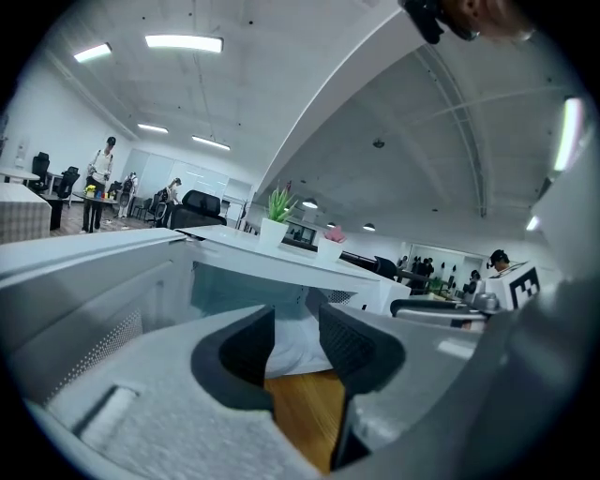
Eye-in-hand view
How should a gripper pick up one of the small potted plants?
Grip it gently by the sides of the pot and keep it upright, without squeezing the leaves.

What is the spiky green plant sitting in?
A white pot

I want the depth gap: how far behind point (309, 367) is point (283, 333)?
3.3 in

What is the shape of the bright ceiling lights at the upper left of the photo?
Long, thin rectangles

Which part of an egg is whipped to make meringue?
The egg white

